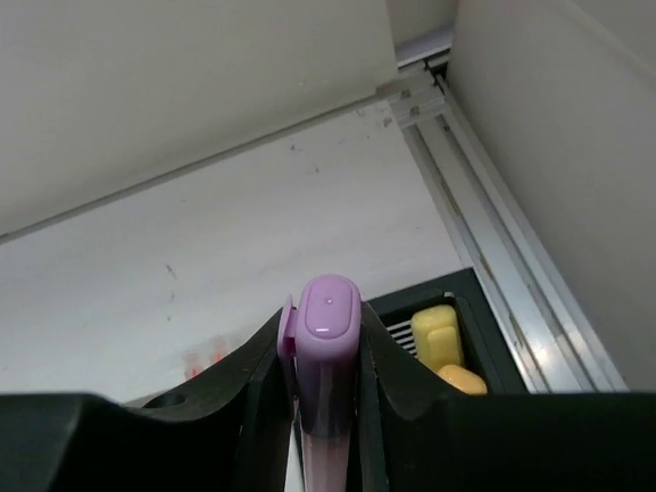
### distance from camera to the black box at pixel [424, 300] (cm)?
22.1 cm

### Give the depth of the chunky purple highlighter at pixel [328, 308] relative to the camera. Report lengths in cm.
11.0 cm

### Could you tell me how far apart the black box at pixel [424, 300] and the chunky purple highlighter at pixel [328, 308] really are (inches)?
4.8 in

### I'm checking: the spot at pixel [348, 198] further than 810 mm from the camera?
no

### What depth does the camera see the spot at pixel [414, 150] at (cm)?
45.4 cm

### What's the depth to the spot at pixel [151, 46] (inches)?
15.9 in

